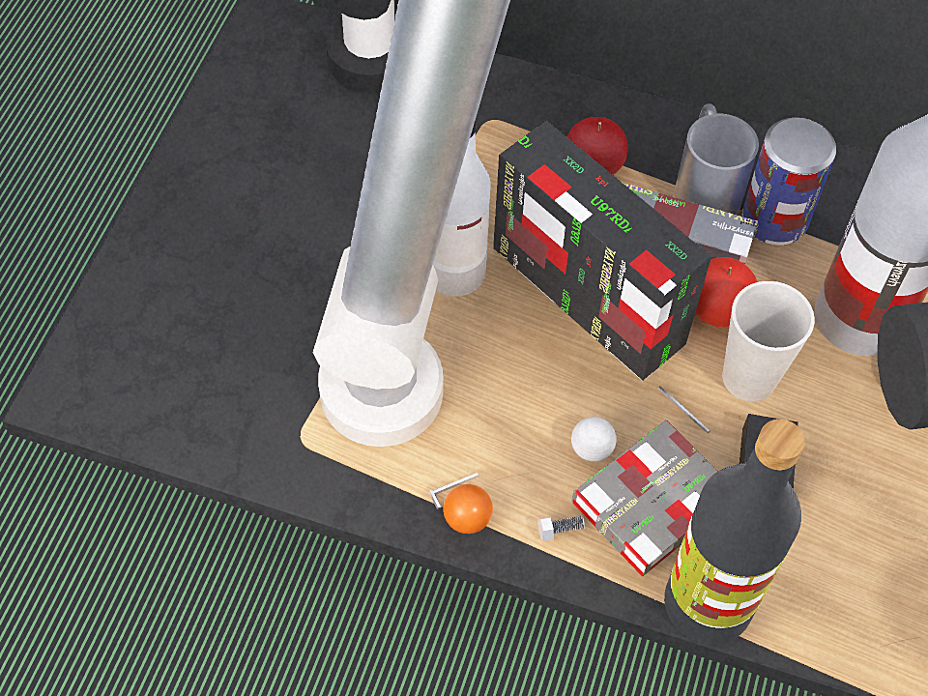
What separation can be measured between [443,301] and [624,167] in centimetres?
24.5

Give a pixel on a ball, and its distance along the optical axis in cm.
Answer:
(594, 439), 126.0 cm

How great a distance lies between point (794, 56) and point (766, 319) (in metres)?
0.482

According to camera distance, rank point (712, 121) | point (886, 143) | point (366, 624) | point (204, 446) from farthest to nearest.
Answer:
1. point (366, 624)
2. point (712, 121)
3. point (204, 446)
4. point (886, 143)

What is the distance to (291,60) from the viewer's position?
1.528 meters

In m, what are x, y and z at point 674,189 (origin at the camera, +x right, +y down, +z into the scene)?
(0.211, -0.159, 1.448)

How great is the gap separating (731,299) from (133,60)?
140.9cm

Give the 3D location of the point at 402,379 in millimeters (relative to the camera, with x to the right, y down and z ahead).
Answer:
(-51, 26, 1194)

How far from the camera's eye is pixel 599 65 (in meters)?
1.771

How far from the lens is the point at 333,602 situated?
6.292 ft

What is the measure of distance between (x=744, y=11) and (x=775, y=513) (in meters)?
0.784

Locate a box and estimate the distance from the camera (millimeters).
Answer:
[597,249], 1248 millimeters

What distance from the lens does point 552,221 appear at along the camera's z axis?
1.281 metres

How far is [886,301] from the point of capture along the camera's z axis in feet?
4.171

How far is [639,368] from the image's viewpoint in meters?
1.323

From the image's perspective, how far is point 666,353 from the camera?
4.355ft

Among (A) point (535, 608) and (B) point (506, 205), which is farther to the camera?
(A) point (535, 608)

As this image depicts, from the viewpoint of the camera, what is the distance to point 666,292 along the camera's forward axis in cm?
120.9

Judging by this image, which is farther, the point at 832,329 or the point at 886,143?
the point at 832,329
